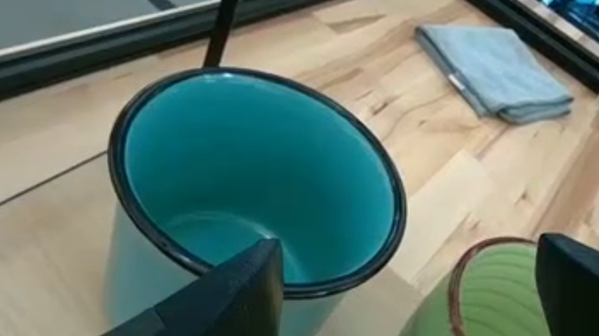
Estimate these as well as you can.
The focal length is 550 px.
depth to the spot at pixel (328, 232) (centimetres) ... 26.1
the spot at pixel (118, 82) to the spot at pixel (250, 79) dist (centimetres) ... 21.3
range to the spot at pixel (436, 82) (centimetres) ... 58.8
